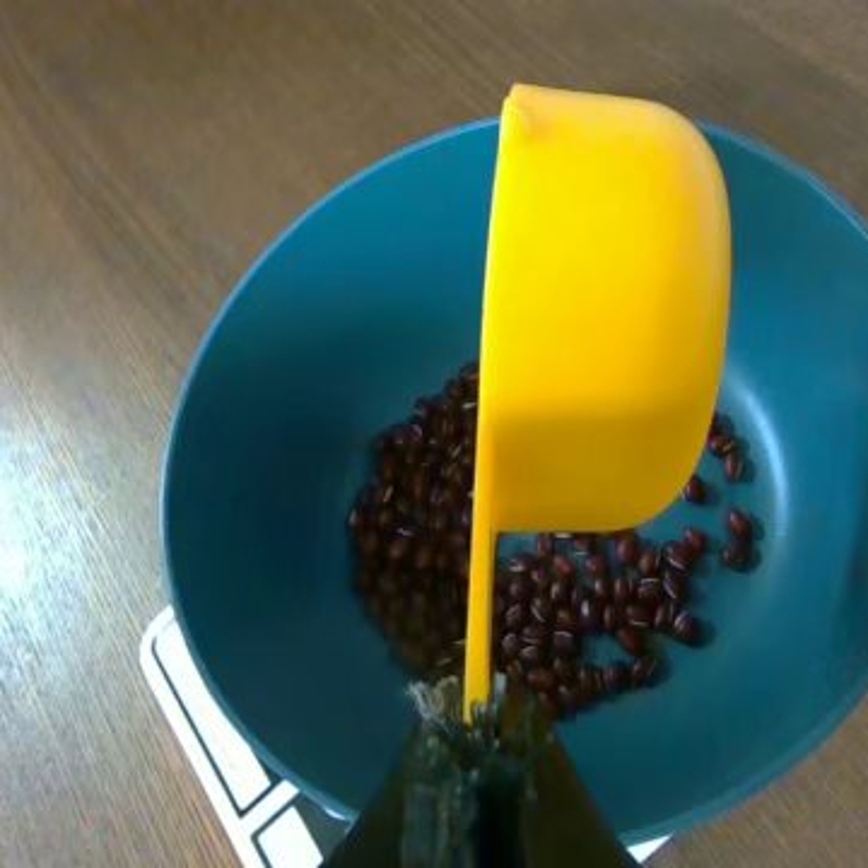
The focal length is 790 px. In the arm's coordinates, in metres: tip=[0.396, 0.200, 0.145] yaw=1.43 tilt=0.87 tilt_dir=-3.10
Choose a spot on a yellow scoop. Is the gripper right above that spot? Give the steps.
Yellow scoop: pixel (608, 225)
Spot straight below the gripper: (602, 756)
Gap right in the picture: about 0.018 m
Gap up in the picture: about 0.058 m
Picture right, in the arm's axes = (cos(yaw), sin(yaw)) = (cos(1.43), sin(1.43)) = (0.140, 0.990)
Picture up, in the arm's axes = (-sin(yaw), cos(yaw)) = (-0.990, 0.140)
Move = gap right * picture right + gap up * picture up = 0.018 * (0.140, 0.990) + 0.058 * (-0.990, 0.140) = (-0.055, 0.026) m
Target = tip + move = (0.396, 0.200) + (-0.055, 0.026) = (0.341, 0.226) m
Distance to move = sqrt((-0.055)^2 + 0.026^2) = 0.061 m
Lined up (within 0.02 m)? 0.061 >= 0.02, so no
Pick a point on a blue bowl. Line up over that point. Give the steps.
Blue bowl: pixel (341, 336)
Spot straight below the gripper: (602, 756)
Gap right in the picture: about -0.063 m
Gap up in the picture: about 0.110 m
Picture right, in the arm's axes = (cos(yaw), sin(yaw)) = (cos(1.43), sin(1.43)) = (0.140, 0.990)
Picture up, in the arm's axes = (-sin(yaw), cos(yaw)) = (-0.990, 0.140)
Move = gap right * picture right + gap up * picture up = -0.063 * (0.140, 0.990) + 0.110 * (-0.990, 0.140) = (-0.118, -0.047) m
Target = tip + move = (0.396, 0.200) + (-0.118, -0.047) = (0.278, 0.153) m
Distance to move = sqrt((-0.118)^2 + (-0.047)^2) = 0.127 m
Lined up before the move (within 0.02 m)? 0.127 >= 0.02, so no
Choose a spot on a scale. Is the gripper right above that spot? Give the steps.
Scale: pixel (283, 828)
Spot straight below the gripper: (602, 756)
Gap right in the picture: about -0.093 m
Gap up in the picture: about -0.020 m
Picture right, in the arm's axes = (cos(yaw), sin(yaw)) = (cos(1.43), sin(1.43)) = (0.140, 0.990)
Picture up, in the arm's axes = (-sin(yaw), cos(yaw)) = (-0.990, 0.140)
Move = gap right * picture right + gap up * picture up = -0.093 * (0.140, 0.990) + (-0.020) * (-0.990, 0.140) = (0.007, -0.095) m
Target = tip + move = (0.396, 0.200) + (0.007, -0.095) = (0.403, 0.105) m
Distance to move = sqrt(0.007^2 + (-0.095)^2) = 0.095 m
Lined up (within 0.02 m)? 0.095 >= 0.02, so no
